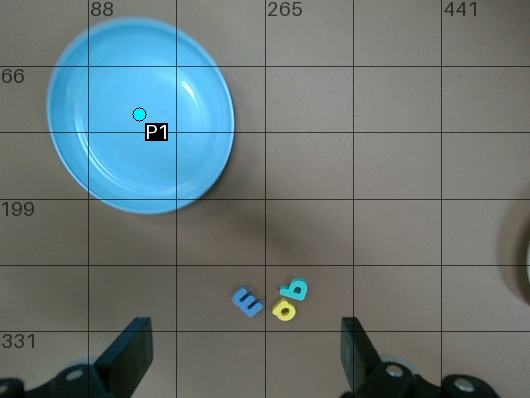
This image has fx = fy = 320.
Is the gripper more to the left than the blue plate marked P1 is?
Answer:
no
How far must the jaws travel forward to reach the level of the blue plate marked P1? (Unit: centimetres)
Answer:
20.2
